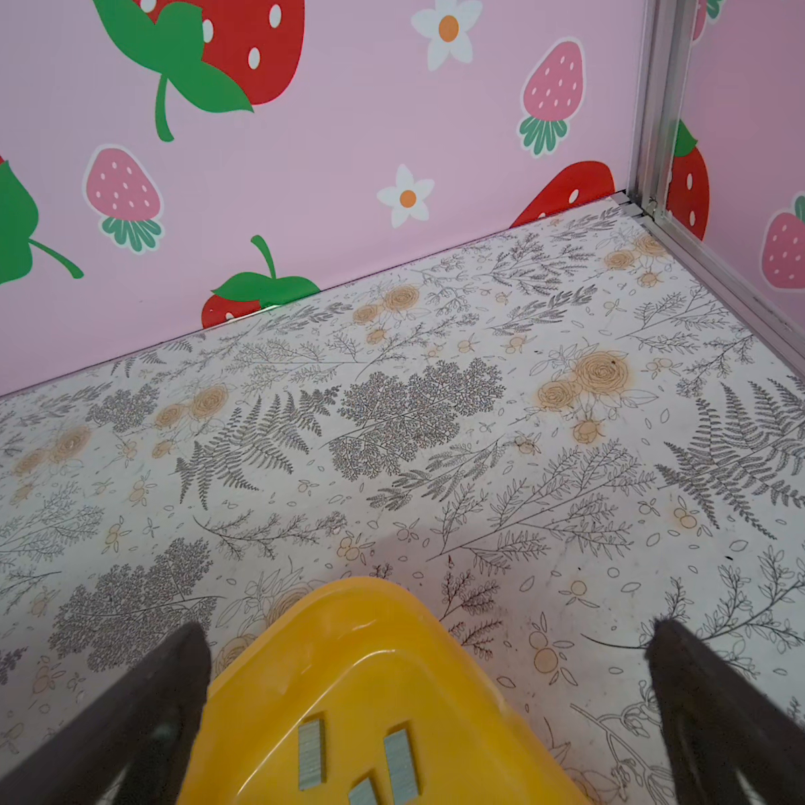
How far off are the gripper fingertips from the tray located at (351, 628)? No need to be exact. 17 cm
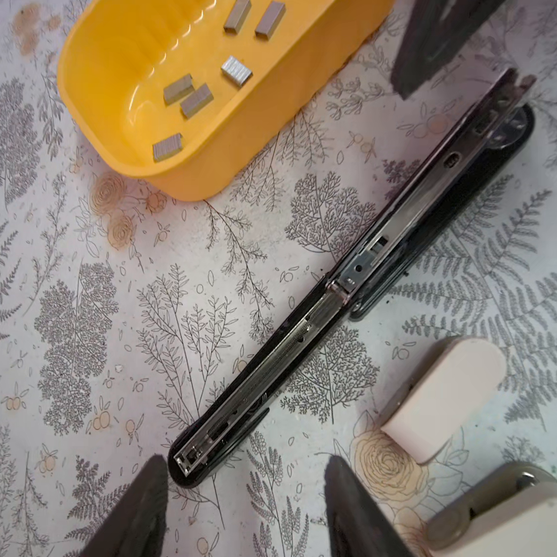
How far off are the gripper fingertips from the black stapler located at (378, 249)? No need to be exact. 14 cm
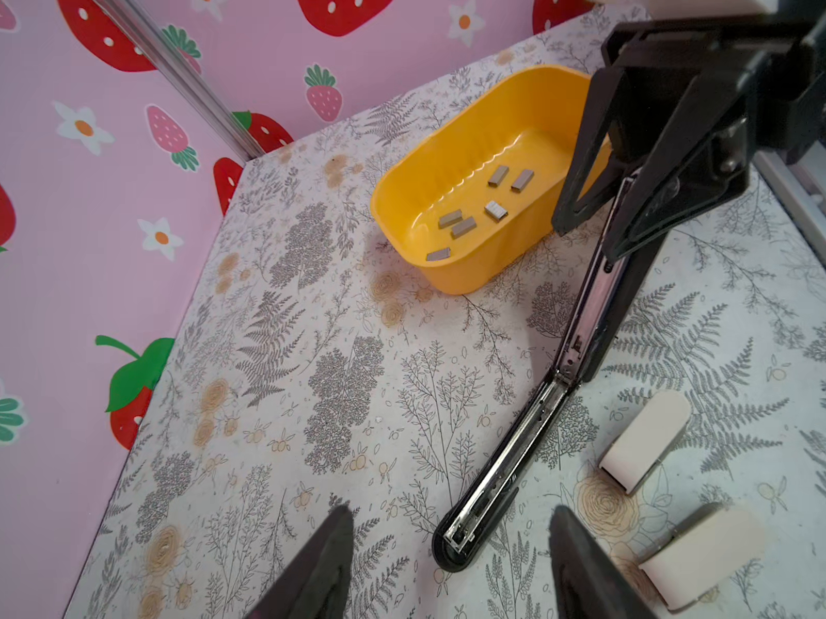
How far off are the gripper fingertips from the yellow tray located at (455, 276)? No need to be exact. 24 cm
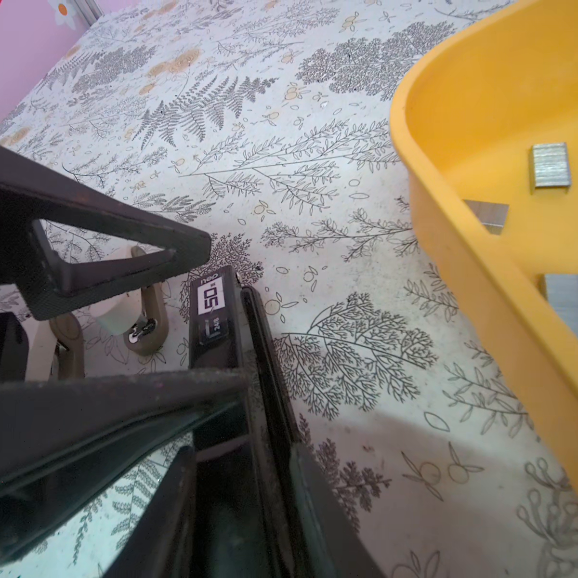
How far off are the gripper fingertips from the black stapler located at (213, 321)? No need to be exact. 6 cm
